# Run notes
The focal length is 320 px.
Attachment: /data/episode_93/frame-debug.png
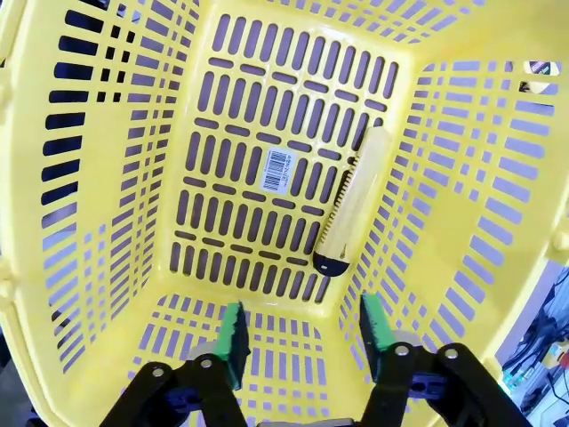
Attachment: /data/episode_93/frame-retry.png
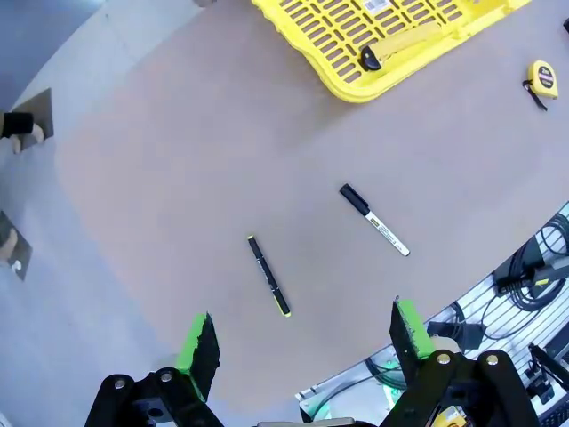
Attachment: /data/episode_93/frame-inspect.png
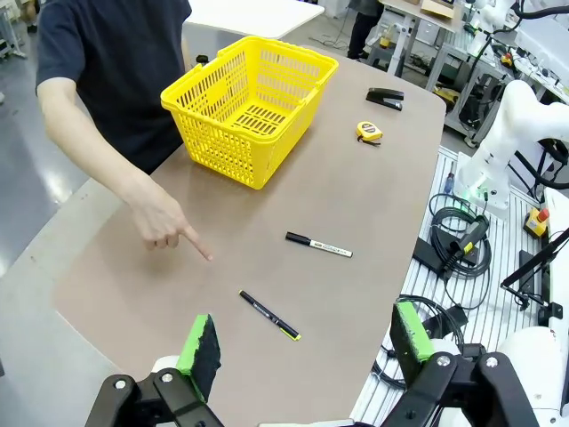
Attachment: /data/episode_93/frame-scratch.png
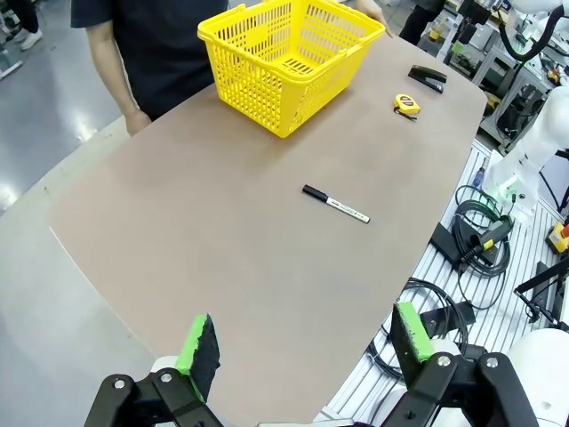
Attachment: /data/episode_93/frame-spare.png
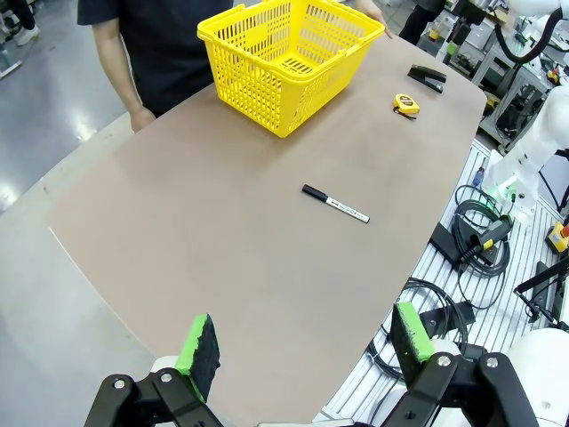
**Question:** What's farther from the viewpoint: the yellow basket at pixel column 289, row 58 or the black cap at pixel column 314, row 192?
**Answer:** the yellow basket

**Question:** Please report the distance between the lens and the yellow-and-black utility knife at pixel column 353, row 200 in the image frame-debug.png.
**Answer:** 27.9cm

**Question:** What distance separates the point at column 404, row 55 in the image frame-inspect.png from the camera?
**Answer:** 258.1cm

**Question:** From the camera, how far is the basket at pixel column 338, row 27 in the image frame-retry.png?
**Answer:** 40.0cm

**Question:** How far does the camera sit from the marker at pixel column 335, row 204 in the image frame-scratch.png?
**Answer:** 58.8cm

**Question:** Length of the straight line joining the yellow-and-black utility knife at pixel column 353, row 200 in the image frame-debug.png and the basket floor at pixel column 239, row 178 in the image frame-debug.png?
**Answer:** 10.2cm

